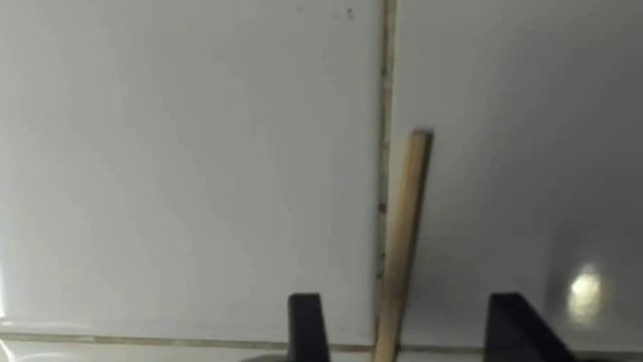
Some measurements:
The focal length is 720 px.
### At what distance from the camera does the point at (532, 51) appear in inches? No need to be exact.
Approx. 7 inches

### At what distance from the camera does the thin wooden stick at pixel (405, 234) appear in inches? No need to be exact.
Approx. 7 inches

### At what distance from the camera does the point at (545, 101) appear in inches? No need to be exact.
Approx. 7 inches

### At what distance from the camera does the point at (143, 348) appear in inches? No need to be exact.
Approx. 8 inches

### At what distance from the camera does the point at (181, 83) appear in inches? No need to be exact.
Approx. 7 inches

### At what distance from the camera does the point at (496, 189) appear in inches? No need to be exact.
Approx. 7 inches

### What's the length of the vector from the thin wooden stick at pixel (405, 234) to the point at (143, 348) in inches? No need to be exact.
Approx. 3 inches

